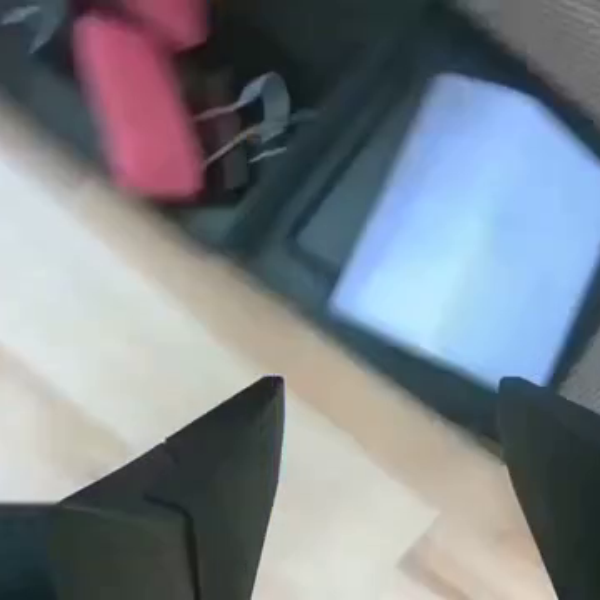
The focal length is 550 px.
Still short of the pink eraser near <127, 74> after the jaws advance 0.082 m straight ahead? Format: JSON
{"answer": false}
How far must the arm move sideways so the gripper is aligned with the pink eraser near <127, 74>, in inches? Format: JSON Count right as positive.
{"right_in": -2.7}
